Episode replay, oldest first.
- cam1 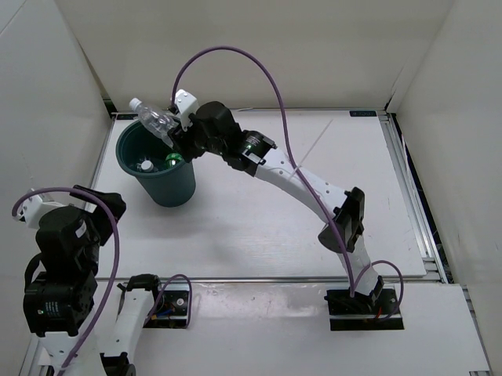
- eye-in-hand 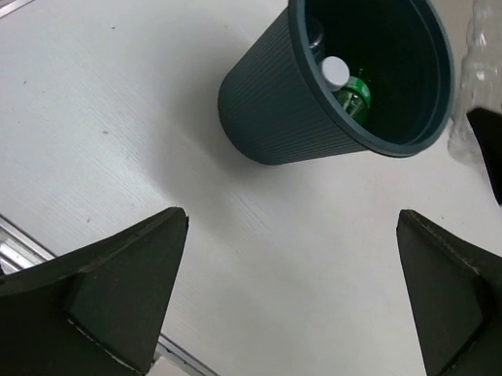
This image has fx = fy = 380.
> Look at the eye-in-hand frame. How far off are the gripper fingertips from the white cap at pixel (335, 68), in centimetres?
24.7
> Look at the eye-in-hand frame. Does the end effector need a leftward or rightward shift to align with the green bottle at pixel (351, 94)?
right
